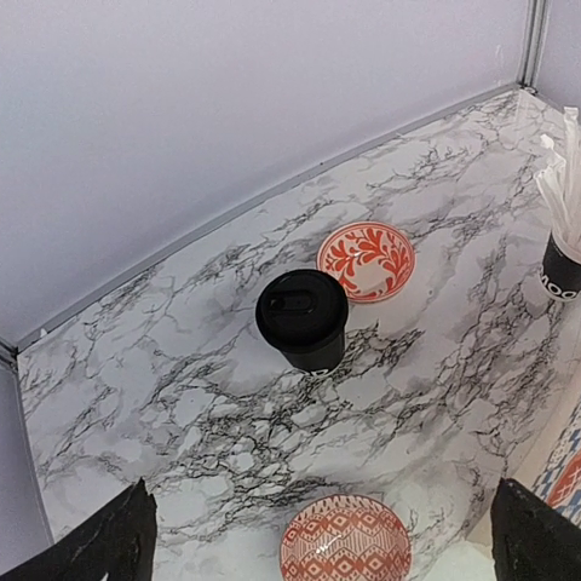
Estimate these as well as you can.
remaining stroke from the jaw tips to the black lid @ (301, 309) = 10.9 in
offset from gripper axis to the red-patterned bowl @ (344, 538) = 0.9 in to the right / 10.8 in down
left or right from the gripper to the black lid @ (301, 309) = left
the red-patterned bowl @ (344, 538) distance along gripper axis = 6.4 in
